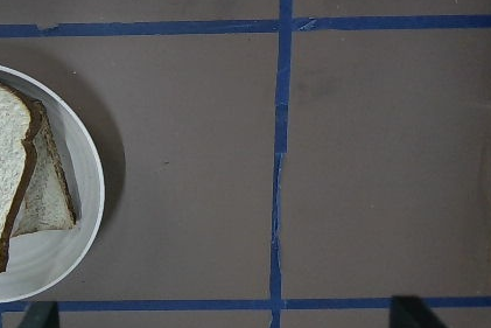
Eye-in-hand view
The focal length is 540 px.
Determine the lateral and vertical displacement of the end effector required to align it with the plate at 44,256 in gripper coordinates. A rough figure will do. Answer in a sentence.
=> Aligning the claw with the plate at 44,256 in the end effector's frame takes 13 cm to the left and 9 cm down.
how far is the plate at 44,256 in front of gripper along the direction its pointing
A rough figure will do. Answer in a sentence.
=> Counting only the direction the gripper points, the plate at 44,256 is ahead of the jaw tips by 28 cm.
